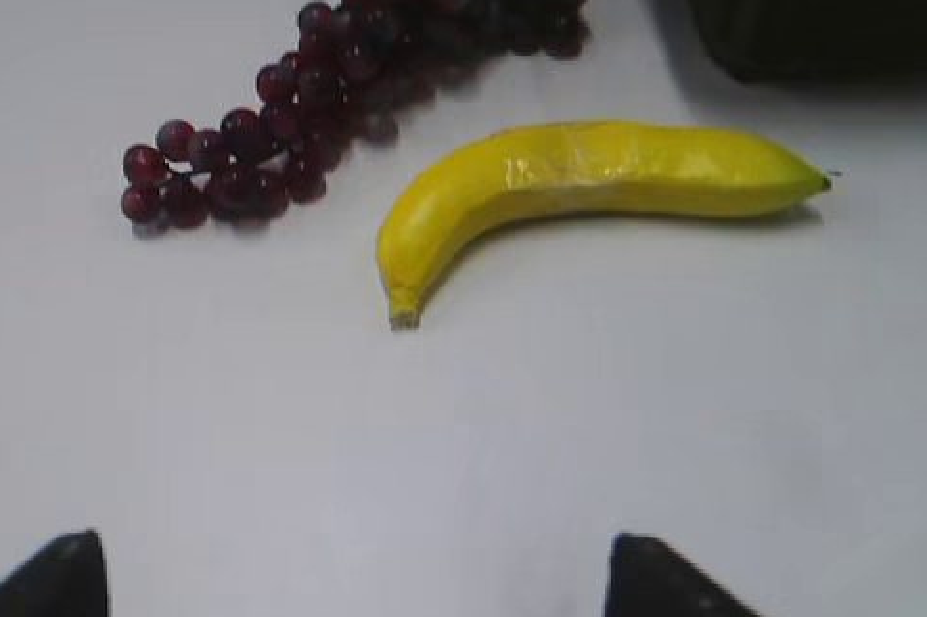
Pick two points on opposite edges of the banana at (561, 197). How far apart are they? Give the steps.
Actual span ≈ 15.6 cm
Opposite edges: (377, 254), (761, 136)
Span in pixels = √((761 - 377)² + (254 - 136)²) = 402 px
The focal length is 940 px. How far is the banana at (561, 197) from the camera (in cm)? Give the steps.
Distance = focal length × actual span / span in pixels = 940 × 15.6 / 402 = 36.5 cm
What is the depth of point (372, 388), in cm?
35.9
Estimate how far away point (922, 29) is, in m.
0.380
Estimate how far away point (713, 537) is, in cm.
31.7
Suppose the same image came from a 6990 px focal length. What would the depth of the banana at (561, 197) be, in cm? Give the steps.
Distance = focal length × actual span / span in pixels = 6990 × 15.6 / 402 = 271.3 cm
